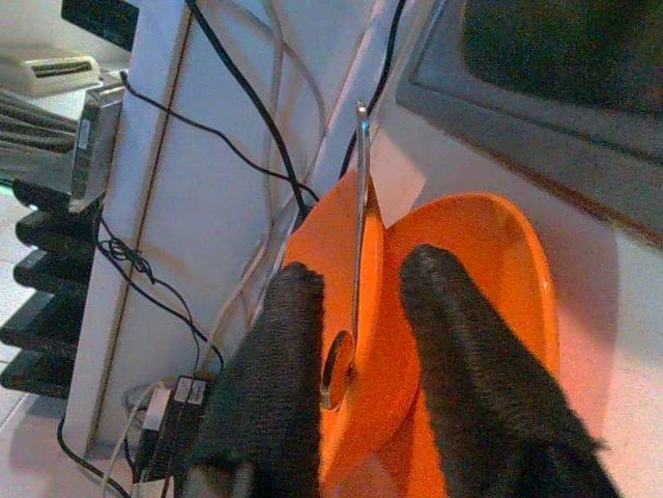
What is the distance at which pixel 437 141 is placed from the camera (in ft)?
0.911

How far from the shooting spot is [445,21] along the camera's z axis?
0.330 meters

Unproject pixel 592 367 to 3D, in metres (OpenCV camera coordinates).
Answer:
(0.077, 0.035, 0.125)

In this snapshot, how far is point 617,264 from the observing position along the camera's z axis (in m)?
0.125

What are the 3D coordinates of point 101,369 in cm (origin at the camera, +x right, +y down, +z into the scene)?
(-31.5, 15.8, 55.9)

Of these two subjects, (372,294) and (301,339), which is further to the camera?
(372,294)

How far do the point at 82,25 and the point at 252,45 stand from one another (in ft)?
0.623

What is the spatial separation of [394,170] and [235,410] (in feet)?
0.973

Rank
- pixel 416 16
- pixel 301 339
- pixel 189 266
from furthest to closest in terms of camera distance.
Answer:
1. pixel 189 266
2. pixel 416 16
3. pixel 301 339

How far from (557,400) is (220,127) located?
415 millimetres

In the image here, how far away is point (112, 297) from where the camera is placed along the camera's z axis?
19.82 inches

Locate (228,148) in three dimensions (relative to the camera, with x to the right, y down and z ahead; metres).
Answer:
(-0.111, -0.106, 0.432)

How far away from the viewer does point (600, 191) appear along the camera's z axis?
0.136 meters

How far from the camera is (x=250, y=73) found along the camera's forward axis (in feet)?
1.311

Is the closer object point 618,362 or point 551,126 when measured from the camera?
point 618,362

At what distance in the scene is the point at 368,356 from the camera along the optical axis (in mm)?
137

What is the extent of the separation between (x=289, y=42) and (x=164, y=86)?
0.418 feet

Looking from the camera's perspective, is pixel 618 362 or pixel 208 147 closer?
pixel 618 362

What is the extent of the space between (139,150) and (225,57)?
149mm

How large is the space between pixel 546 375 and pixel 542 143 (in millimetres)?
136

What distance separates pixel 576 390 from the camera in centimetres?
12.7

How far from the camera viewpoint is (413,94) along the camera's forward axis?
1.110ft

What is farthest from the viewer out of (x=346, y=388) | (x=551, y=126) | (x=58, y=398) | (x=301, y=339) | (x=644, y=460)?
(x=58, y=398)
